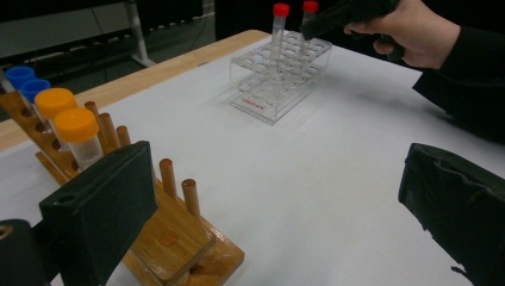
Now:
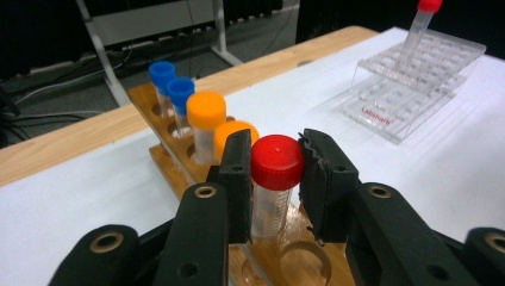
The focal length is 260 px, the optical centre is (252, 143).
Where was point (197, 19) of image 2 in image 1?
[107, 27]
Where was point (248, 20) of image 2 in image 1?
[169, 27]
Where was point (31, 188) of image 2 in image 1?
out of view
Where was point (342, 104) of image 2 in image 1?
[230, 97]
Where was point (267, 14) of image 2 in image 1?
[188, 21]
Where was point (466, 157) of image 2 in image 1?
[323, 129]
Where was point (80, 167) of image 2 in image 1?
out of view
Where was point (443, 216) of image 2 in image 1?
[299, 174]
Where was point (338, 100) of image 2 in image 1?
[228, 94]
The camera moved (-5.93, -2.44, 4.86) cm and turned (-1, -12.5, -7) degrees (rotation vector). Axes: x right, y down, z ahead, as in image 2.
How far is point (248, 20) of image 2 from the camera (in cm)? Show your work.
Same point in image 1: (169, 27)
Lens distortion: small
Corrected for the turn = (169, 27) rotated by (1, 12.5, 7) degrees = (242, 20)
Disparity in x = 242 - 248 = -6 px, too small to triangulate
Estimated depth ≈ 237.7 cm
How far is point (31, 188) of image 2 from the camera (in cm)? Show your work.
Same point in image 1: out of view, so can't triangulate
Estimated depth ≈ 25.5 cm
